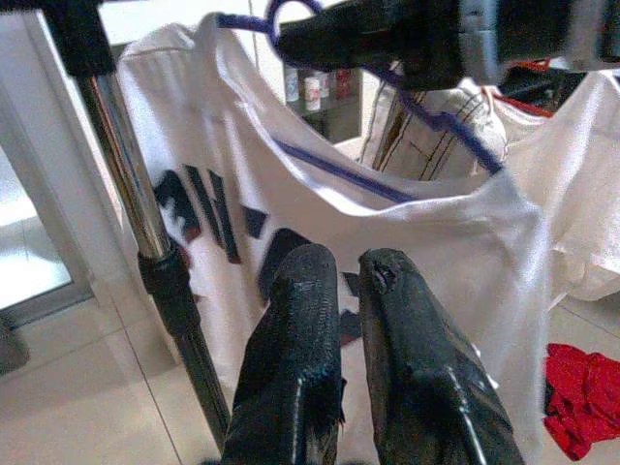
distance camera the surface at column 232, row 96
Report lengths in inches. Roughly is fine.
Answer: 11 in.
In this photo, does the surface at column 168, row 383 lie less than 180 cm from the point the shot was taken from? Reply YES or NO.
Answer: YES.
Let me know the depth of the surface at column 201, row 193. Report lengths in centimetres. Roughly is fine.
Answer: 34 cm.
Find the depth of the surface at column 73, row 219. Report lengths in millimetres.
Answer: 1056 mm.
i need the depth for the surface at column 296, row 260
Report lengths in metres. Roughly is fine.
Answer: 0.08 m.
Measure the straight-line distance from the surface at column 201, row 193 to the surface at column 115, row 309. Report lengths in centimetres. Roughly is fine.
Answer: 102 cm.
